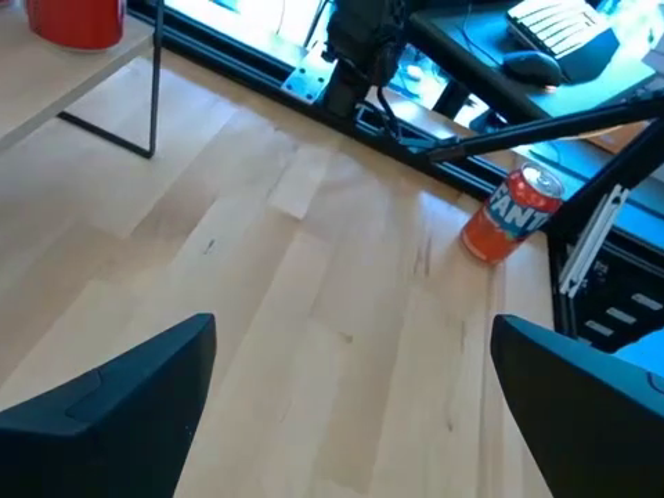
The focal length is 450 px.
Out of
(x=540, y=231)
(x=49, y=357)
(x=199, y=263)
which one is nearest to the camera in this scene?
(x=49, y=357)

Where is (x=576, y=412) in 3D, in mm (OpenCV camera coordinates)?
(41, 28, 77)

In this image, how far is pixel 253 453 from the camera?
33.9cm

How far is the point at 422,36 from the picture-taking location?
81.9 cm

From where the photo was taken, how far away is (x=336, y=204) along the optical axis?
0.54m

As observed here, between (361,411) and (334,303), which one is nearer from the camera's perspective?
(361,411)

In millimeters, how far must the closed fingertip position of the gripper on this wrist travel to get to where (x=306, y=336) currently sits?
316

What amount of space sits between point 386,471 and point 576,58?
2.933 feet

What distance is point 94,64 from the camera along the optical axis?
0.32 metres

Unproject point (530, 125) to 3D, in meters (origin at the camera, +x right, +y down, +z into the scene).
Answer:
(0.247, -0.154, 0.571)

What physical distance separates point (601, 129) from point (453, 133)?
0.23m

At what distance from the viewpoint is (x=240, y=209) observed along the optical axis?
0.48 meters

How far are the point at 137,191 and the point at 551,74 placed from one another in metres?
0.73

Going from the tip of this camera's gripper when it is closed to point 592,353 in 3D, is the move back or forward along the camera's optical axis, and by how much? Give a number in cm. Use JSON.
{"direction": "back", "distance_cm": 2.8}

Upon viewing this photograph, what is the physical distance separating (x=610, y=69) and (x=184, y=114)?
3.138 feet

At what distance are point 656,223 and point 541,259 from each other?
2692 mm

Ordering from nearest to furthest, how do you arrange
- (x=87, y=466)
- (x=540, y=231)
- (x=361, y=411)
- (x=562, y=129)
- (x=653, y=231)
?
(x=87, y=466), (x=361, y=411), (x=562, y=129), (x=540, y=231), (x=653, y=231)

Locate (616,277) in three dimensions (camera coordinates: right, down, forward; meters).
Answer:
(0.418, 0.042, 0.675)

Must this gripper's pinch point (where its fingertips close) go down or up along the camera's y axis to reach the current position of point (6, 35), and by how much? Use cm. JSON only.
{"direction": "up", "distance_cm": 17.4}

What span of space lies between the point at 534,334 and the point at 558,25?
1076mm

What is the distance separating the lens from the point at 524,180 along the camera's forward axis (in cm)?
49.6

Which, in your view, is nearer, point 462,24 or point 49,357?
point 49,357

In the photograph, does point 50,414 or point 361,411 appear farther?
point 361,411

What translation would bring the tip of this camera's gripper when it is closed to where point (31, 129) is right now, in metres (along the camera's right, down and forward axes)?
(-0.199, -0.097, 0.169)

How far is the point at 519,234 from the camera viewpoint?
1.711ft

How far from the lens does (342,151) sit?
2.003 feet

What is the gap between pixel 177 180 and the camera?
47.8 cm
